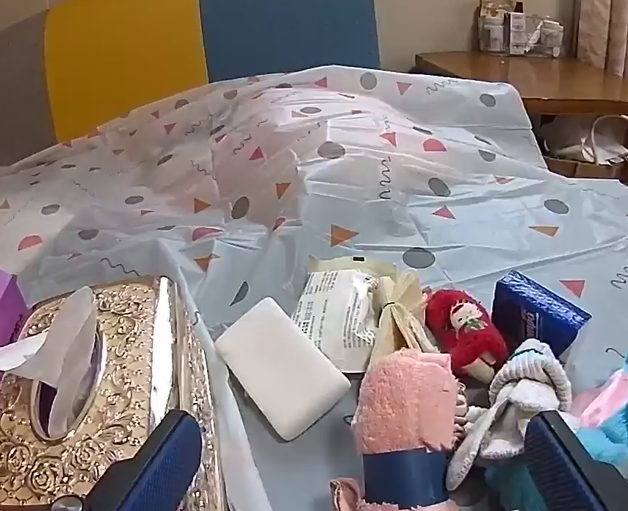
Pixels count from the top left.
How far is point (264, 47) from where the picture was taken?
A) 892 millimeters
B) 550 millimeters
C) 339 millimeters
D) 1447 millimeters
A
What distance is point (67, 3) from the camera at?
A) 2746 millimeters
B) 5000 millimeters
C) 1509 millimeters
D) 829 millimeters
D
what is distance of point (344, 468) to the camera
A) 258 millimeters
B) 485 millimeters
A
